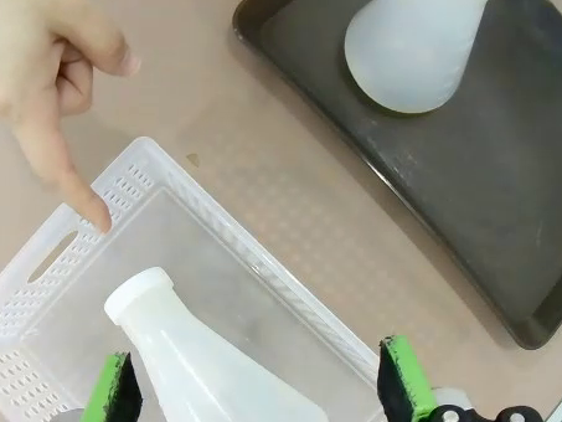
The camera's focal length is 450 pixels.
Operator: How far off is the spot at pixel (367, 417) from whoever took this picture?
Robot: Around 13.5 in.
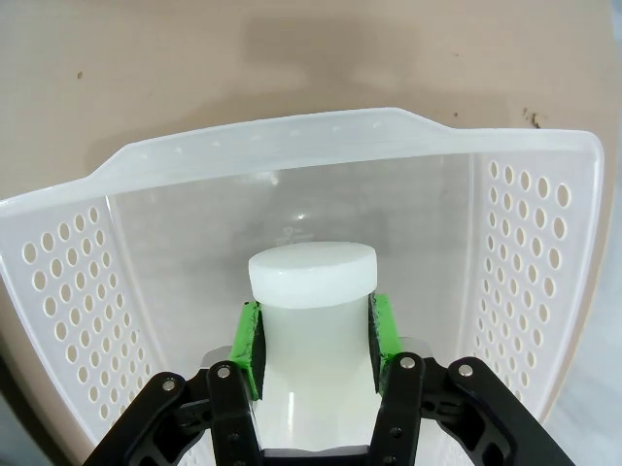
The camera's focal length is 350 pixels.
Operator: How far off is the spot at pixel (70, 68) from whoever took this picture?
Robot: Around 5.3 in.
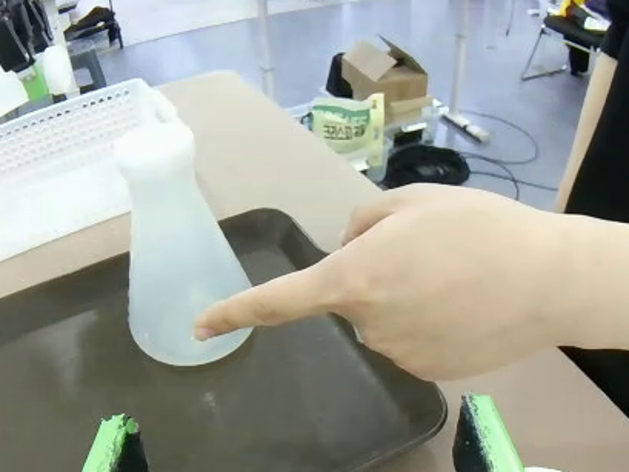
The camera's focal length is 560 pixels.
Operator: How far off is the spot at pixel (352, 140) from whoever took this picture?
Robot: Around 81.9 in.
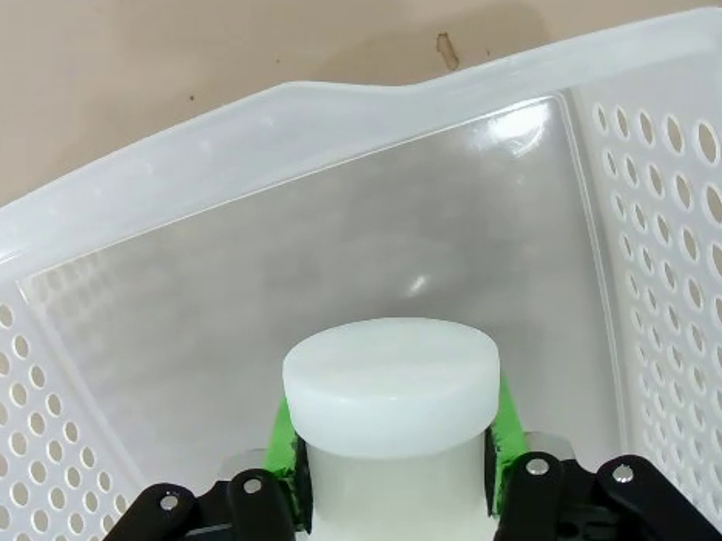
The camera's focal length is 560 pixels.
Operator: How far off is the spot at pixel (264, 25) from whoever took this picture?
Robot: Around 5.5 in.
